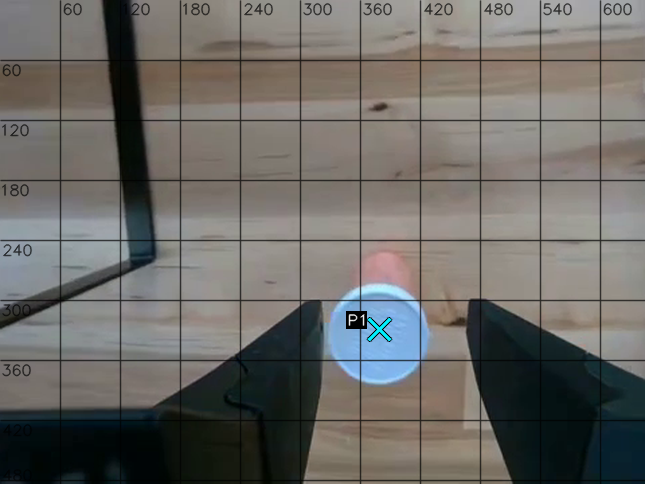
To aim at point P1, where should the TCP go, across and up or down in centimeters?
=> Left: 0.6 cm, then down: 0.4 cm
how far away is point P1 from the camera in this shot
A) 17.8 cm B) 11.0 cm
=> B
